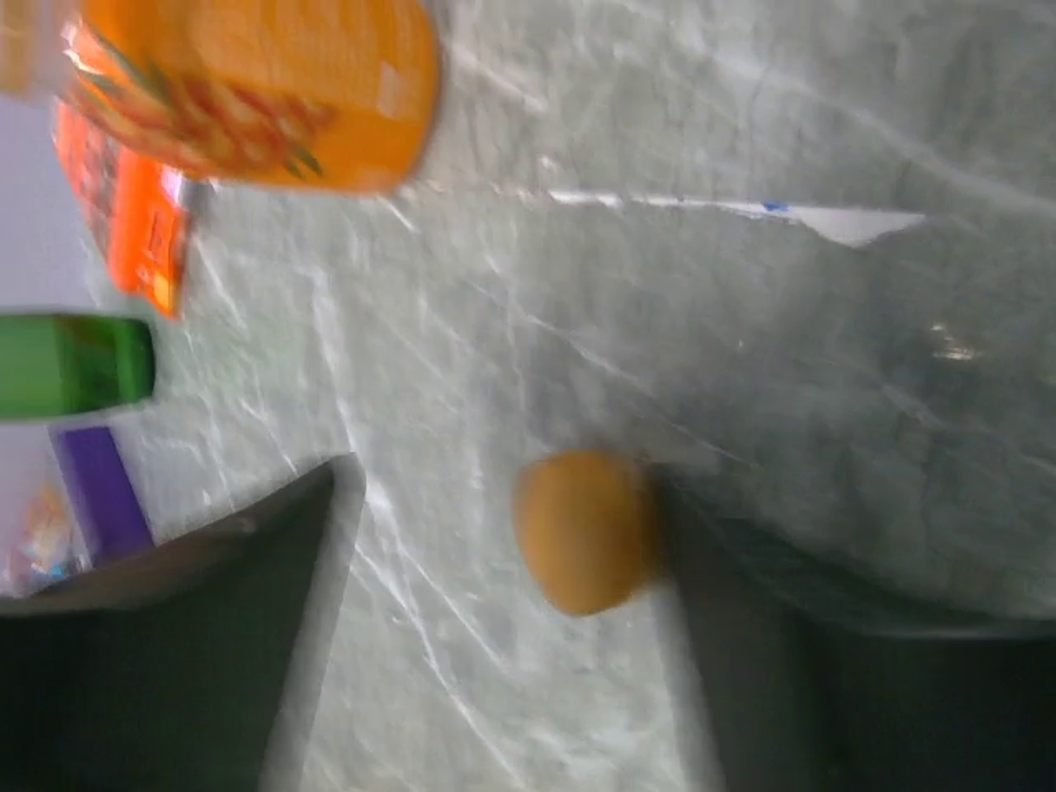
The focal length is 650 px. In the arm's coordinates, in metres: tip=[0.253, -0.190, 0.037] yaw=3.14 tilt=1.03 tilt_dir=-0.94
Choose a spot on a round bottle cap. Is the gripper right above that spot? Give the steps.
Round bottle cap: pixel (583, 533)
Going straight down, the gripper lands at: (562, 463)
Gap right in the picture ≈ 0.012 m
Gap up in the picture ≈ -0.014 m
Picture right, in the arm's axes = (cos(yaw), sin(yaw)) = (cos(3.14), sin(3.14)) = (-1.000, 0.002)
Picture up, in the arm's axes = (-sin(yaw), cos(yaw)) = (-0.002, -1.000)
Move = gap right × picture right + gap up × picture up = 0.012 × (-1.000, 0.002) + (-0.014) × (-0.002, -1.000) = (-0.012, 0.014) m
New position = tip + move = (0.253, -0.190) + (-0.012, 0.014) = (0.241, -0.176) m
Distance to move = √((-0.012)² + 0.014²) = 0.018 m
Lined up (within 0.02 m)? 0.018 < 0.02, so yes
